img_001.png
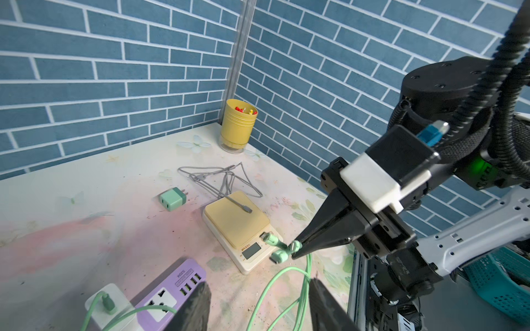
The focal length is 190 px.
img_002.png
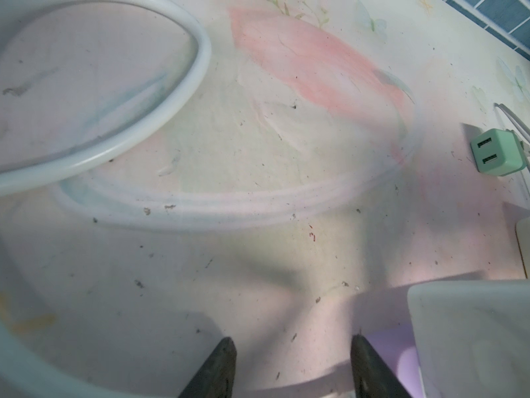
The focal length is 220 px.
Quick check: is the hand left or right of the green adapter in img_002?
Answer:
left
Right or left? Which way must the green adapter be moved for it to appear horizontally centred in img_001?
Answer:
right
